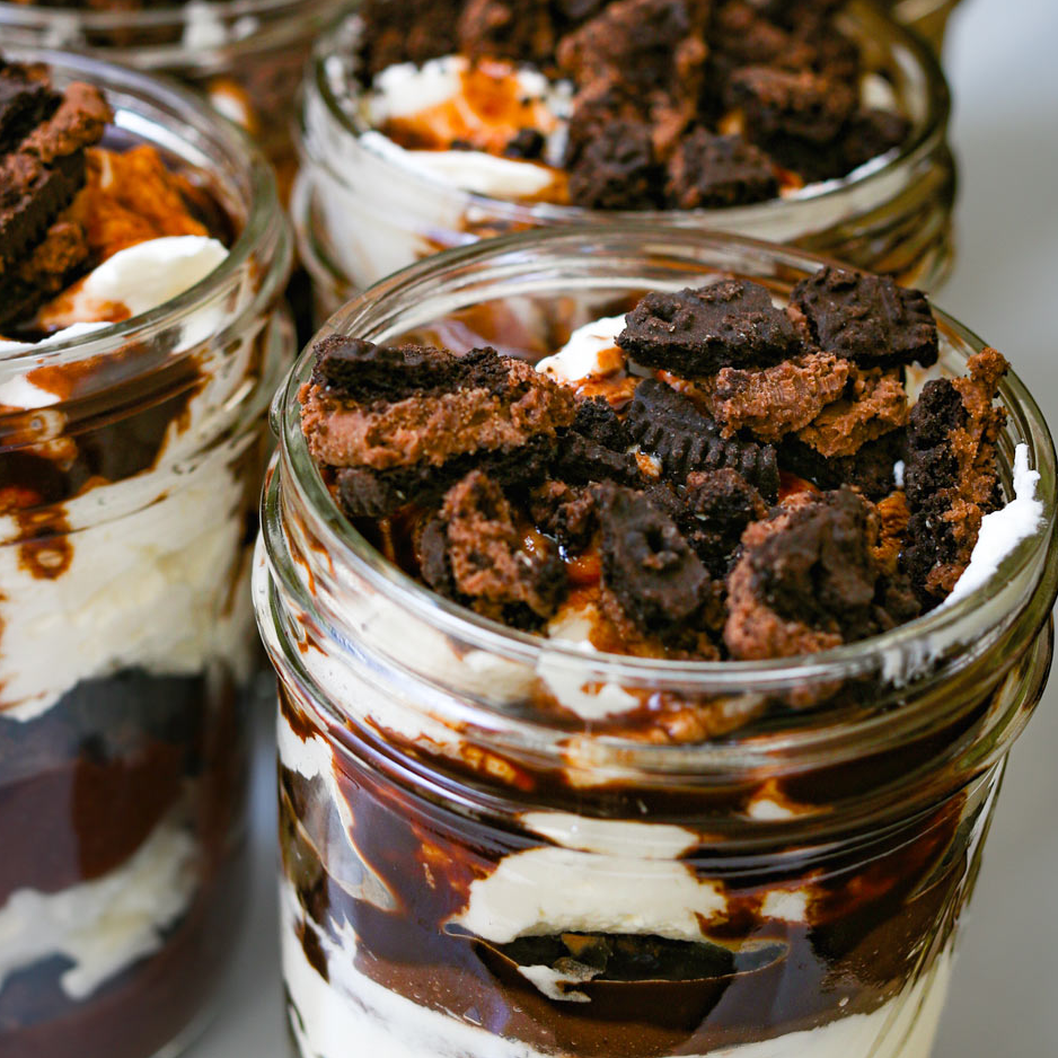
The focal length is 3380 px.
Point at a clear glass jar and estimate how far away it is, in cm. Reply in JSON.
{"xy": [614, 906], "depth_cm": 30.6}
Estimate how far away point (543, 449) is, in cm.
32.3
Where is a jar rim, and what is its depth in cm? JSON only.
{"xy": [632, 672], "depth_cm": 29.4}
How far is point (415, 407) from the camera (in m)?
0.318
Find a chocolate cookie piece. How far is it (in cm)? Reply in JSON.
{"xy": [424, 404], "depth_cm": 31.9}
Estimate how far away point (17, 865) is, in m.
0.357
